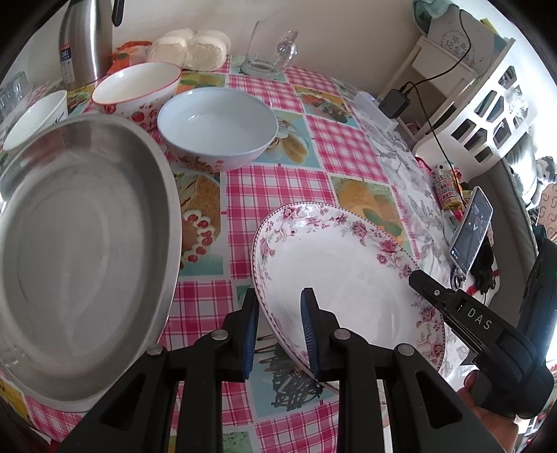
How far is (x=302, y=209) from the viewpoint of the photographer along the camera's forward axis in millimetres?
160

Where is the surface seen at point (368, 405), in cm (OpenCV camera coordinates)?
(2.5, 4.6, 4.2)

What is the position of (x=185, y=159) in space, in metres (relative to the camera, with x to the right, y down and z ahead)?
(-0.078, -0.067, 0.158)

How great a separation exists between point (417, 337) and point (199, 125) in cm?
29.1

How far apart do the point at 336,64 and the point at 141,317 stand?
26.36 inches

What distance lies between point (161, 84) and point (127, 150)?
13.4 centimetres

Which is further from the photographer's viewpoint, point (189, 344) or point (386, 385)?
point (189, 344)

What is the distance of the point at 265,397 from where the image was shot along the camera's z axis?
13.6 cm

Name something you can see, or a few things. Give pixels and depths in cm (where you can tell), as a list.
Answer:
- checked tablecloth (278, 181): 22.5 cm
- floral plate (341, 264)

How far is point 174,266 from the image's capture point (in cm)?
11.2

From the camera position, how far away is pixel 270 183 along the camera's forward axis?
0.221m

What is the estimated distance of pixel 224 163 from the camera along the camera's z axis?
16.3 centimetres

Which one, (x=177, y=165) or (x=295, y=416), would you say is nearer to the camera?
(x=295, y=416)

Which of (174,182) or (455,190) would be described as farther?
(455,190)

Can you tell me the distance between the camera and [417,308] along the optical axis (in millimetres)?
159

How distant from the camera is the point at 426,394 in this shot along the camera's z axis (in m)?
0.044

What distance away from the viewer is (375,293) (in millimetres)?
166

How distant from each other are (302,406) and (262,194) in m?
0.203
